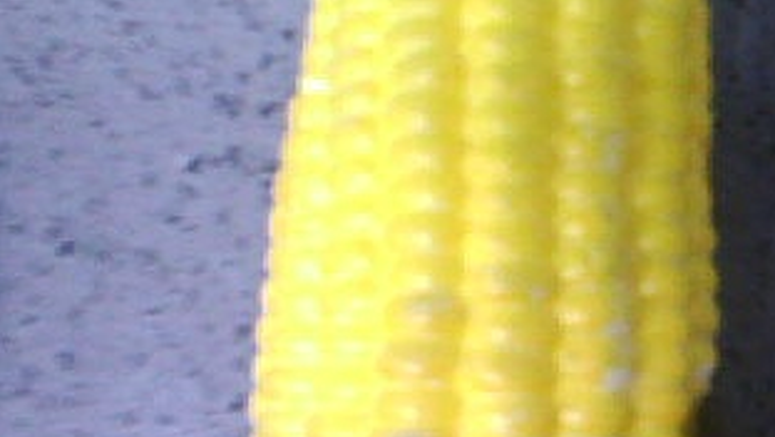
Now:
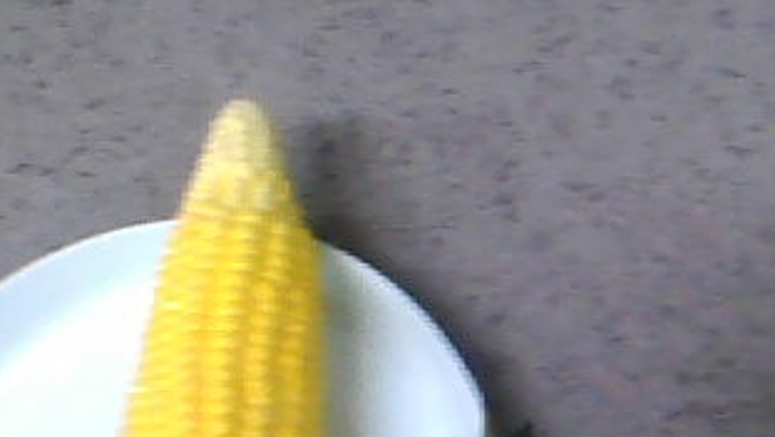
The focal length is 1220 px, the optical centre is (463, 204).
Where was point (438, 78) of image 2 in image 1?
out of view
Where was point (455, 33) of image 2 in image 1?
out of view
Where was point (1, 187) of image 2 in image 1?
out of view
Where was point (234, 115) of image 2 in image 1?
out of view
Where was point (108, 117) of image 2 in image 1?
out of view
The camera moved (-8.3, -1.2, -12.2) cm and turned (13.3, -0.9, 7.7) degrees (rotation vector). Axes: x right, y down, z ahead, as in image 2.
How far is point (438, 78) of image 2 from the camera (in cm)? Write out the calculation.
In image 1: out of view, so can't triangulate
Depth by eye ≈ 34.0 cm
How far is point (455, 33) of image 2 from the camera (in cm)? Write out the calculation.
In image 1: out of view, so can't triangulate
Depth by eye ≈ 34.4 cm
